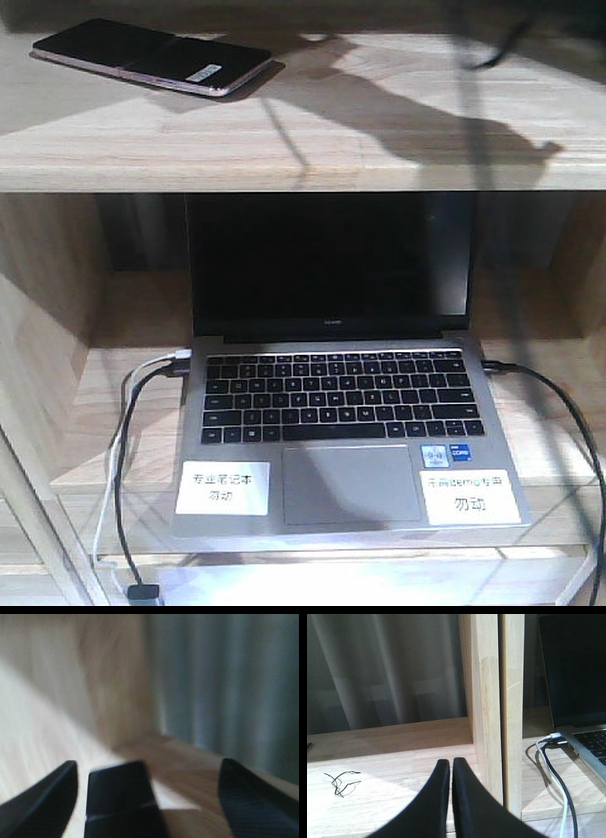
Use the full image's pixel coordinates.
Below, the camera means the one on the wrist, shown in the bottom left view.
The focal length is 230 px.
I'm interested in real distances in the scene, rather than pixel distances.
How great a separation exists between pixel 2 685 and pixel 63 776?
8.37 inches

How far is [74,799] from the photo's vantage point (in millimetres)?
102

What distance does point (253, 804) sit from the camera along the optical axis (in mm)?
80

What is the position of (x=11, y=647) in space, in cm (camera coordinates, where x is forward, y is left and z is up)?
(25.3, 15.2, 7.8)

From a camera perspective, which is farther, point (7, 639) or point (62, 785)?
point (7, 639)

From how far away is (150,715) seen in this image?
1.373 feet

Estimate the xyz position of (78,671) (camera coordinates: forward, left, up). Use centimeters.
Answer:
(30.9, 9.5, 6.3)

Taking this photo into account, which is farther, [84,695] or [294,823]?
[84,695]

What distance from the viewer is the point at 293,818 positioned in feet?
0.224

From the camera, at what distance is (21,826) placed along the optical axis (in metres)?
0.061

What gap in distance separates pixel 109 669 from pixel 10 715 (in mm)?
143

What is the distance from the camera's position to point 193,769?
1.044 feet

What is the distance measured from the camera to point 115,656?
344 millimetres

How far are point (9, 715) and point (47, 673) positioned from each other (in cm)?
6.6

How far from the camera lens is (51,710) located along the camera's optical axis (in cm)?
29.3

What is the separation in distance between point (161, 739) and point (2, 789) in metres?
0.246

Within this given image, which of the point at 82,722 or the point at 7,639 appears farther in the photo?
the point at 82,722
